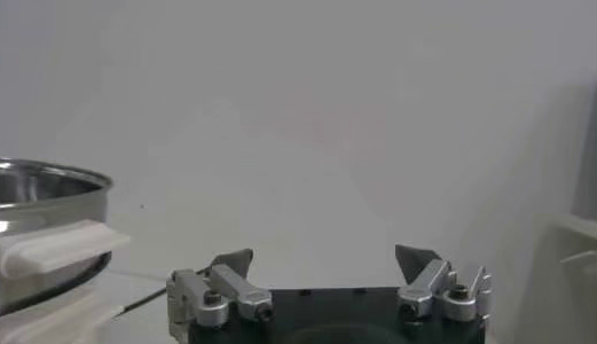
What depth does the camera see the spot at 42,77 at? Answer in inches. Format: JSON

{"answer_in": 26.8}

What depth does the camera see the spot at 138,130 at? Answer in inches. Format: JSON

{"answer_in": 26.5}

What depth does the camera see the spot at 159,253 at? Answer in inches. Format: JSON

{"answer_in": 27.5}

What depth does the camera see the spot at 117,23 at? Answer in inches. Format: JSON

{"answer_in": 25.8}

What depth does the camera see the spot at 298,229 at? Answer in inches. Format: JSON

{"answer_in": 25.9}

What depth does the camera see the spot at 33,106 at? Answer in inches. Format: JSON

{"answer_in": 27.1}

